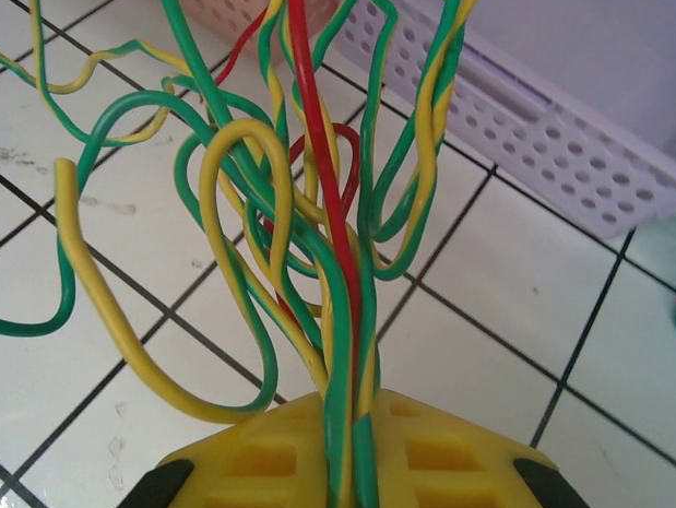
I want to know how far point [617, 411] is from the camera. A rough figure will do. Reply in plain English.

The z-distance from the camera to point [617, 411] is 9 inches.

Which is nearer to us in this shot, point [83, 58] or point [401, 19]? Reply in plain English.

For point [83, 58] versus point [401, 19], closer to the camera is point [401, 19].

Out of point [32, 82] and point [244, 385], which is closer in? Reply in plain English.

Measured from the camera, the closer of point [32, 82] and point [244, 385] is point [244, 385].

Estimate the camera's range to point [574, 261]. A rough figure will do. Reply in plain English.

Point [574, 261] appears at a camera distance of 11 inches.

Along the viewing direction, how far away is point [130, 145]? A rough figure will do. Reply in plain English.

Point [130, 145] is at a depth of 11 inches.

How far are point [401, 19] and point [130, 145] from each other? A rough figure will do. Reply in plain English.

The Euclidean distance from point [401, 19] to point [130, 145] measures 7 inches.

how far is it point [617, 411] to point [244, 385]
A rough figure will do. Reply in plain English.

The actual distance between point [617, 411] and point [244, 385] is close to 8 inches.

